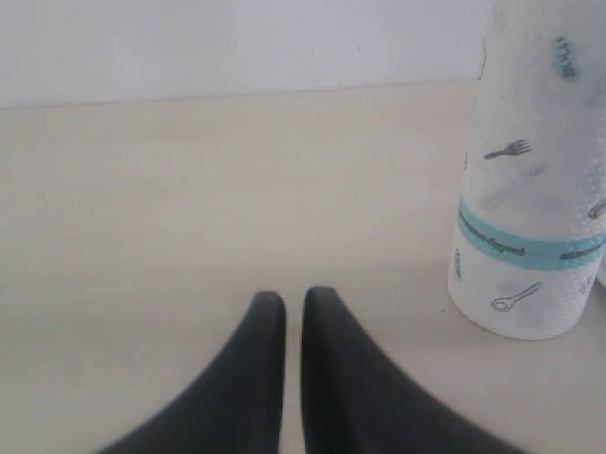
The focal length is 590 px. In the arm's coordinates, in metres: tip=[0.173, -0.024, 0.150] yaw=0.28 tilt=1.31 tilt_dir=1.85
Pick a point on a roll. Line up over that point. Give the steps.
Roll: at (550, 143)
Going straight down, the gripper lands: below the picture
Error right in the picture ≈ 0.119 m
Error up in the picture ≈ 0.167 m
Picture right, in the arm's axes = (cos(yaw), sin(yaw)) = (cos(0.28), sin(0.28)) = (0.961, 0.276)
Picture up, in the arm's axes = (-sin(yaw), cos(yaw)) = (-0.276, 0.961)
Move = error right · picture right + error up · picture up = 0.119 · (0.961, 0.276) + 0.167 · (-0.276, 0.961) = (0.068, 0.193) m
Target = tip + move = (0.173, -0.024) + (0.068, 0.193) = (0.241, 0.169) m
Length of the move = √(0.068² + 0.193²) = 0.205 m
Lined up to begin with (within 0.02 m)? 0.205 ≥ 0.02, so no
